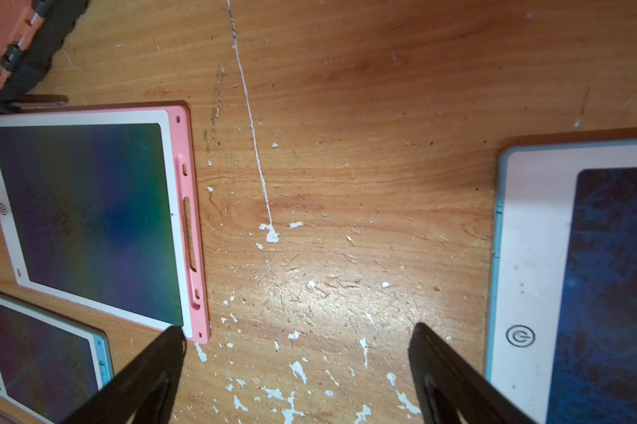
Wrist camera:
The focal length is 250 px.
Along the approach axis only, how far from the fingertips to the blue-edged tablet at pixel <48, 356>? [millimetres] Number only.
141
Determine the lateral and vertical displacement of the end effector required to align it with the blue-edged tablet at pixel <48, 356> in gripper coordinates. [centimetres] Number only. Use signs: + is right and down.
[-33.1, 23.4]
